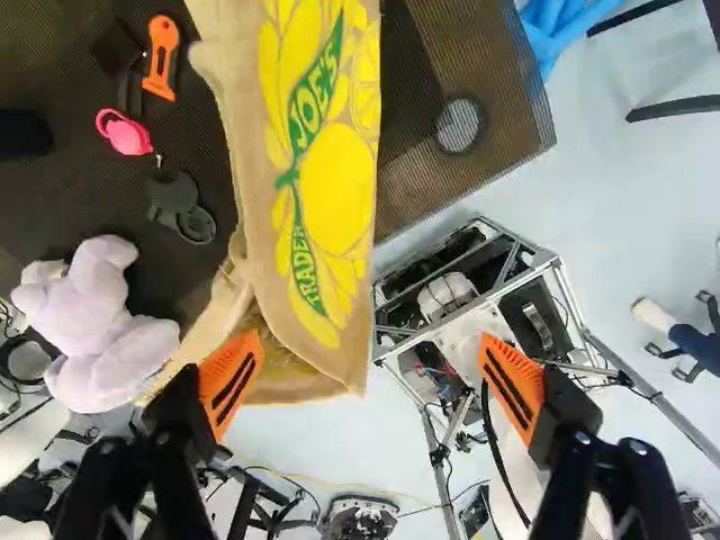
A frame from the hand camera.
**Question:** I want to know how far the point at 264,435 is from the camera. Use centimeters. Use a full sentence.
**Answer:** In camera coordinates, the point at 264,435 has a depth of 180.2 centimeters.

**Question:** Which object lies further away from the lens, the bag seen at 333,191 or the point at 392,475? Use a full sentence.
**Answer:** Between the bag seen at 333,191 and the point at 392,475, the greater distance from the camera belongs to the point at 392,475.

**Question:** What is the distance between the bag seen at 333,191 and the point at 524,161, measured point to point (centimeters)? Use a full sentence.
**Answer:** The bag seen at 333,191 and the point at 524,161 are 35.3 centimeters apart.

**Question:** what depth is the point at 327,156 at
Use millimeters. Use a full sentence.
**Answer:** From the viewpoint of this photo, the point at 327,156 is 324 millimeters away.

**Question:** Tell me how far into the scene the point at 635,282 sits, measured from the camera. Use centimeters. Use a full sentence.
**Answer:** The point at 635,282 has a depth from the camera of 133.7 centimeters.

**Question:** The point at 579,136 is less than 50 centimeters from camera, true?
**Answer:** No.

